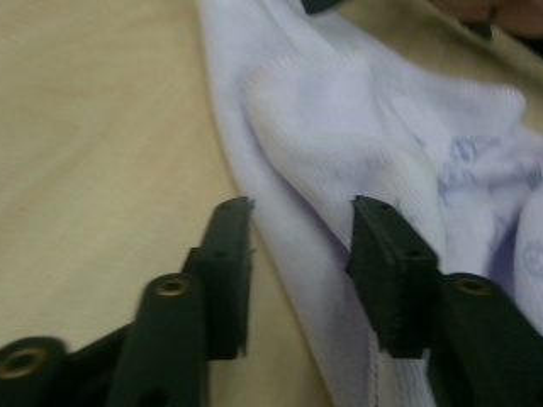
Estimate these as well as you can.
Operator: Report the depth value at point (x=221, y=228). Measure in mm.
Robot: Looks like 87 millimeters.
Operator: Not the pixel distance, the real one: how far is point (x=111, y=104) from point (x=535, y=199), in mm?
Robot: Straight line: 192 millimeters.
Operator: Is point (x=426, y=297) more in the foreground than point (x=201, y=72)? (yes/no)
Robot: yes
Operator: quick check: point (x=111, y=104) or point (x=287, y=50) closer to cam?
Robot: Point (x=111, y=104), it seems.
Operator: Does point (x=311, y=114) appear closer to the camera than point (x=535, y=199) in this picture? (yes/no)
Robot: yes
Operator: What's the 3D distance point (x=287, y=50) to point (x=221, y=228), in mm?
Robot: Roughly 120 millimeters in a straight line.
